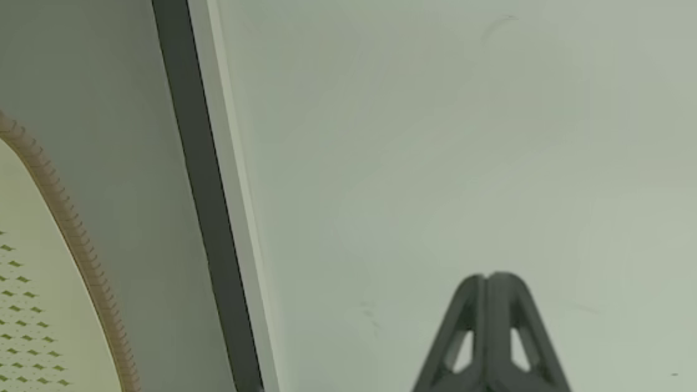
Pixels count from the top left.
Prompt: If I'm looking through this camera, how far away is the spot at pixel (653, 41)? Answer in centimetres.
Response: Approx. 47.8 centimetres

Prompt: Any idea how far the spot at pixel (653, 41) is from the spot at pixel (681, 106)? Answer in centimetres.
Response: Approx. 5.9 centimetres

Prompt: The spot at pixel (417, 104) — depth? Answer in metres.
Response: Approx. 0.596 metres

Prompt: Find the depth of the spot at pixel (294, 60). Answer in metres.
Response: Approx. 0.637 metres

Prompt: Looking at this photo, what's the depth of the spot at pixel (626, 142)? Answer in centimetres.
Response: Approx. 51.1 centimetres

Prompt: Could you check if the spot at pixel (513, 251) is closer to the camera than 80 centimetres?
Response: Yep

